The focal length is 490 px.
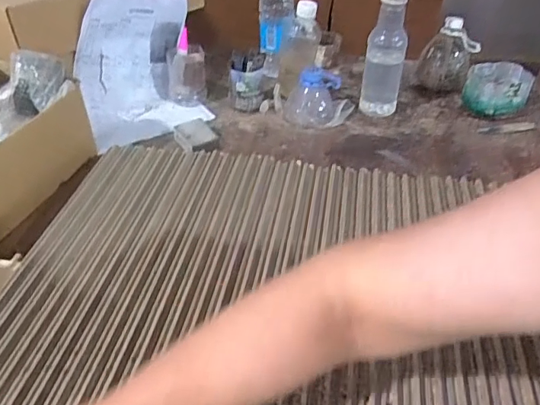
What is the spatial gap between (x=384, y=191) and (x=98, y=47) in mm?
512

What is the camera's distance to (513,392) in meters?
0.417

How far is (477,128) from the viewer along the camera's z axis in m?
0.818

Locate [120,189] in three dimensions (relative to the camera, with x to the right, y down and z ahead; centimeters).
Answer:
(-18.9, -1.7, 62.5)

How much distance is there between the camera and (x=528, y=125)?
82.5 centimetres

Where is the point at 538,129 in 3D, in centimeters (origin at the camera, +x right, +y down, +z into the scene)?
(44.8, -12.3, 81.5)

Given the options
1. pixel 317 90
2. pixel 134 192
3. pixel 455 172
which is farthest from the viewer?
pixel 317 90

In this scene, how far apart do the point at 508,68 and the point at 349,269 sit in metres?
0.683

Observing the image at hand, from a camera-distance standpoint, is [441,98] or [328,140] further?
[441,98]

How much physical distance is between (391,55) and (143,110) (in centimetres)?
43.0

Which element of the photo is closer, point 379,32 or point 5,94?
point 5,94

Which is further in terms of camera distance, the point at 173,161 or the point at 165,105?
the point at 165,105

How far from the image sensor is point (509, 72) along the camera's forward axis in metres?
0.841

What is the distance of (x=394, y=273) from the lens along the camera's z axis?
315 mm

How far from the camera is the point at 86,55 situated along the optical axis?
30.85 inches

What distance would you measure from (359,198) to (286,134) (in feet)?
0.803

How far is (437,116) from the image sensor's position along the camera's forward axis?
0.850 meters

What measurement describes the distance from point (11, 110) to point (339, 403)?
1.826 ft

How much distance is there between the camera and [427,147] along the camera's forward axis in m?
0.780

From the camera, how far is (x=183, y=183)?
63.6 cm

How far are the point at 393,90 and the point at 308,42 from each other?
169mm

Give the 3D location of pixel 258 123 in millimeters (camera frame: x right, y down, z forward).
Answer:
(-19, -134, 834)

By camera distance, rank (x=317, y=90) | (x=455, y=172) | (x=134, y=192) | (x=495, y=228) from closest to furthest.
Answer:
(x=495, y=228)
(x=134, y=192)
(x=455, y=172)
(x=317, y=90)
